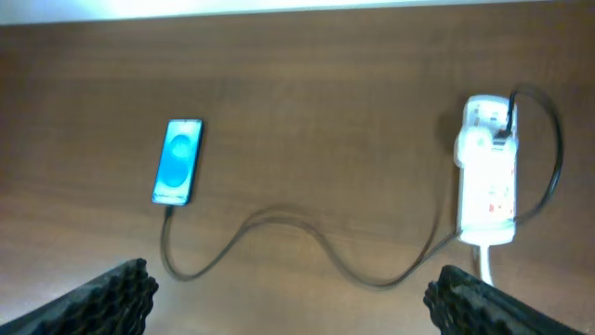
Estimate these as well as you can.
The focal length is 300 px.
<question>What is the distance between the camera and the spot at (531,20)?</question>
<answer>48.4 cm from the camera.</answer>
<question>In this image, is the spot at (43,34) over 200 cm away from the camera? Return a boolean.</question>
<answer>False</answer>
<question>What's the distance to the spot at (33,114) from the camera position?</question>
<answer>68.2 cm or so.</answer>
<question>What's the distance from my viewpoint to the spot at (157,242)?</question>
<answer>Looks like 53.1 cm.</answer>
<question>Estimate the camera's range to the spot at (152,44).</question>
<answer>Estimated at 65.3 cm.</answer>
